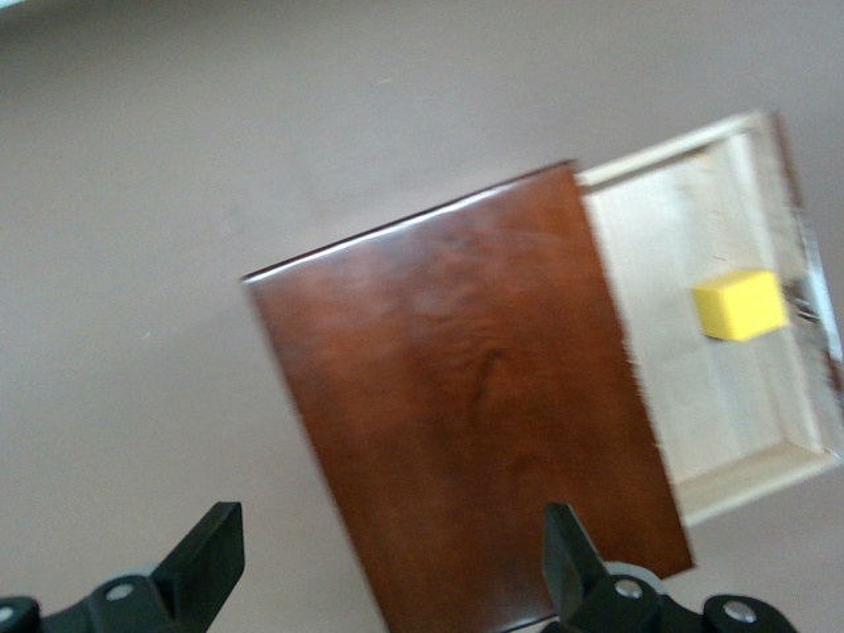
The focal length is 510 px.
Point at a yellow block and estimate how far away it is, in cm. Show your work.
Position in the image: (740, 303)
Opposite edges: (730, 274), (751, 337)
Apparent span = sqrt((751 - 730)^2 + (337 - 274)^2) = 66 px
True span ≈ 5.9 cm
Distance = focal length * true span / apparent span = 510 * 5.9 / 66 = 45.6 cm
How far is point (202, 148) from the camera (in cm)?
55.8
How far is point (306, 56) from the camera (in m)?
0.547
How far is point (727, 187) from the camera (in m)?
0.453
